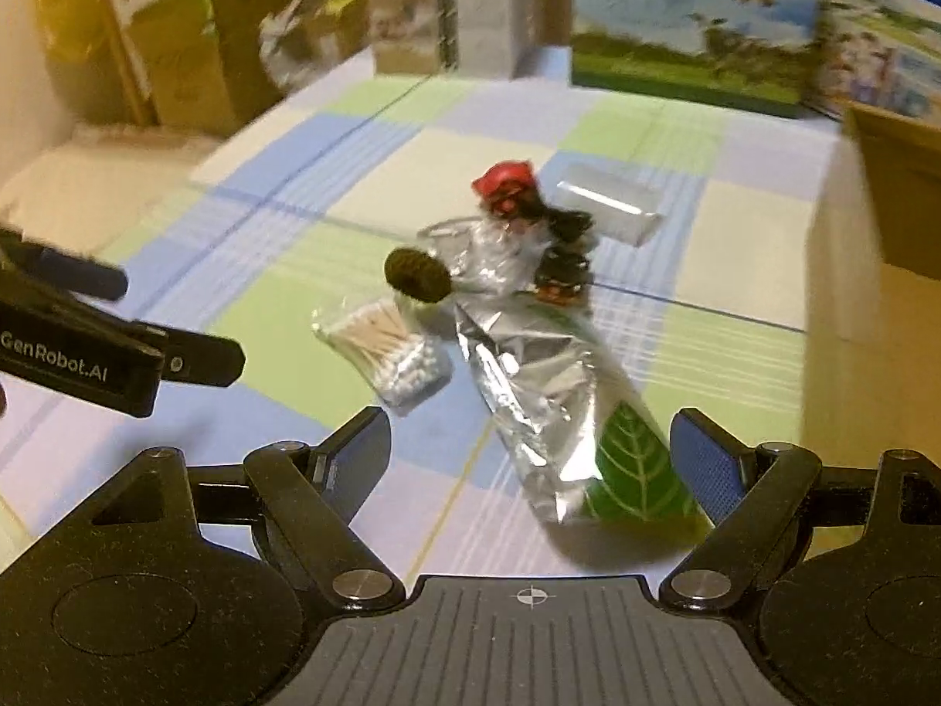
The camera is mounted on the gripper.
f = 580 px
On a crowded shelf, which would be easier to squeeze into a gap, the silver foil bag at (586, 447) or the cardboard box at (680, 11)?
the silver foil bag
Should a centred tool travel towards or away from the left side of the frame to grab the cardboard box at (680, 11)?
away from
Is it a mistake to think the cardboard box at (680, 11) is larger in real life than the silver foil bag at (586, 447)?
no
